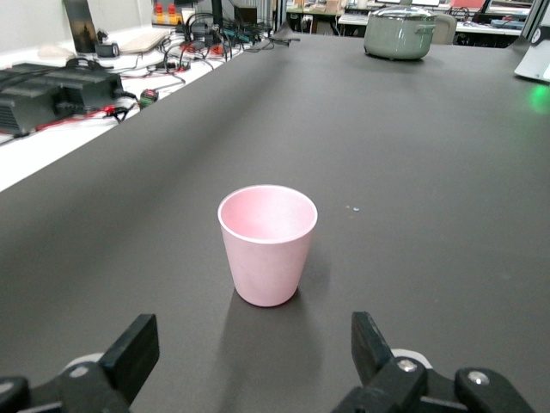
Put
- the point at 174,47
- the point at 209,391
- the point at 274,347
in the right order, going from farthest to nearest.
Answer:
1. the point at 174,47
2. the point at 274,347
3. the point at 209,391

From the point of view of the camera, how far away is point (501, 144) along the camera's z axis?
0.599 meters

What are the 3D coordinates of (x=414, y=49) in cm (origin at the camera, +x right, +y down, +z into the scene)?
(48.7, -57.1, 117.5)

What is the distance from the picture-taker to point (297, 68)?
1049mm

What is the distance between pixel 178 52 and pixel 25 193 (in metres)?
0.919

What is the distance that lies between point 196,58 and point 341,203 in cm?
92.1

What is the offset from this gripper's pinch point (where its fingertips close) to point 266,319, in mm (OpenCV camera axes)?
(1, 28, 109)

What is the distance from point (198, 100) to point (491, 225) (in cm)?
61.4

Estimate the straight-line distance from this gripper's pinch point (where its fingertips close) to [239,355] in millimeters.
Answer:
94

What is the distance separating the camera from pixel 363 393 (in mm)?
86

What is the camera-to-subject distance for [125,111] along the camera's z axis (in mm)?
643

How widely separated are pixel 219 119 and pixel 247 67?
46.6 cm

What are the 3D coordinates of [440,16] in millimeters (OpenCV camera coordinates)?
(873, -1036, 1770)

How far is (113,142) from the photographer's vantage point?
544mm

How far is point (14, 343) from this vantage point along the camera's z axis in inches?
9.68

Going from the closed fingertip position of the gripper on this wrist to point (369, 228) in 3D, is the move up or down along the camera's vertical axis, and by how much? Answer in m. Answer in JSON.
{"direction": "up", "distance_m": 0.041}

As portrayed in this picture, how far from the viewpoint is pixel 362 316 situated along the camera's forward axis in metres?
0.144

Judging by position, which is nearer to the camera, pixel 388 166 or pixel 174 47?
pixel 388 166

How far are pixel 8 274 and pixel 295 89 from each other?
712 millimetres

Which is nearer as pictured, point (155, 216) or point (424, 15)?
point (155, 216)

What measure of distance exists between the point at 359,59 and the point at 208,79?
0.615 metres

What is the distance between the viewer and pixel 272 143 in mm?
562

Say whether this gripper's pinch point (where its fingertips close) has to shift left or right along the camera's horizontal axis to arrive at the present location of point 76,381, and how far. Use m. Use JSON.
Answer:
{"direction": "left", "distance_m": 0.050}

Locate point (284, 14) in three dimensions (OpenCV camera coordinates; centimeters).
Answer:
(3.3, -99.9, 168.8)

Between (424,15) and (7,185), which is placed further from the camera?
(424,15)

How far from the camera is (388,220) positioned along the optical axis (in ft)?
1.290

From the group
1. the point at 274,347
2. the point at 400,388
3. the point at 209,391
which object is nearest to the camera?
the point at 400,388
